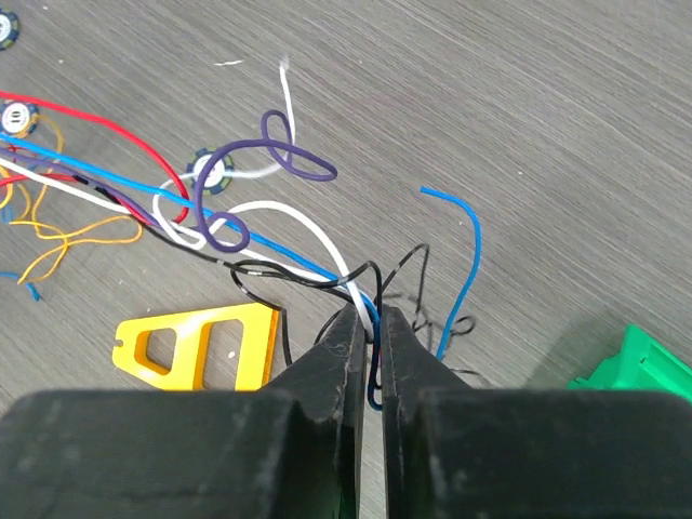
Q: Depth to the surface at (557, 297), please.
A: It's 0.326 meters away.
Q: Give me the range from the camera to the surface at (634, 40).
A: Maybe 0.332 meters.
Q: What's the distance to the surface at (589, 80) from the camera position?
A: Roughly 0.335 meters from the viewpoint.
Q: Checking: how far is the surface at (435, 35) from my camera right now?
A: Estimated at 0.365 meters.
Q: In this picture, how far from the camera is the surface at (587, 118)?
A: Its depth is about 0.333 meters.
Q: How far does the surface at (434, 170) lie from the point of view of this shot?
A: Depth: 0.354 meters.
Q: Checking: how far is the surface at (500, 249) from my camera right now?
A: About 0.338 meters.
